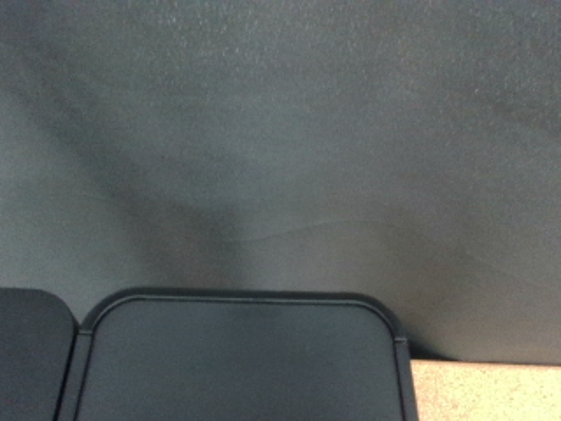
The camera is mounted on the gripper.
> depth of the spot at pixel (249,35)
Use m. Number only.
0.224
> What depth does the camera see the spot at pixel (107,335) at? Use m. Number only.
0.193
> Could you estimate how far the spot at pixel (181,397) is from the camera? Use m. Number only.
0.182
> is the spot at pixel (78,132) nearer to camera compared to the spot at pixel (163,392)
No
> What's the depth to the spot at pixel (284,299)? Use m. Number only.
0.207
